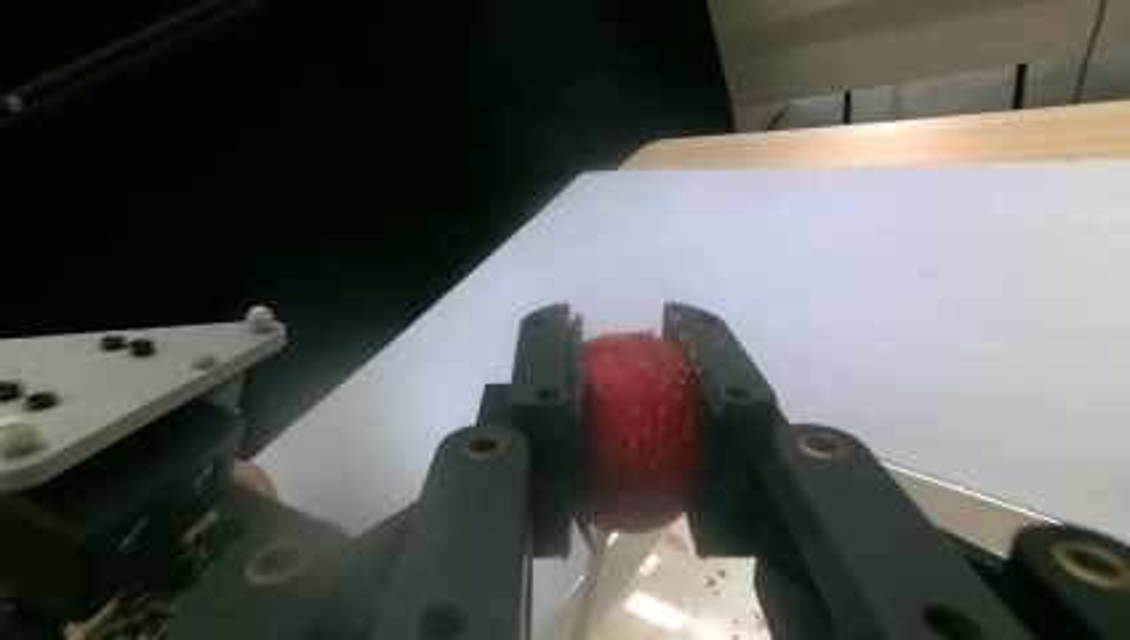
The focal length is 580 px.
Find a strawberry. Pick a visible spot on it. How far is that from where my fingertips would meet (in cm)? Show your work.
Where the fingertips would meet: pixel (610, 353), depth: about 11.2 cm
Strawberry: pixel (640, 433), depth: about 8.3 cm
Ahead = object depth - fingertip depth = 8.3 - 11.2 = -2.9 cm
Right of the fingertips: about 0.2 cm
Down from the fingertips: about 1.0 cm
Distance = sqrt(ahead^2 + right^2 + down^2) = sqrt((-2.9)^2 + 0.2^2 + 1.0^2) = 3.1 cm
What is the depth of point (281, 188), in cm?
97.2
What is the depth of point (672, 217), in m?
0.45
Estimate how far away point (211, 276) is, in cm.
94.4
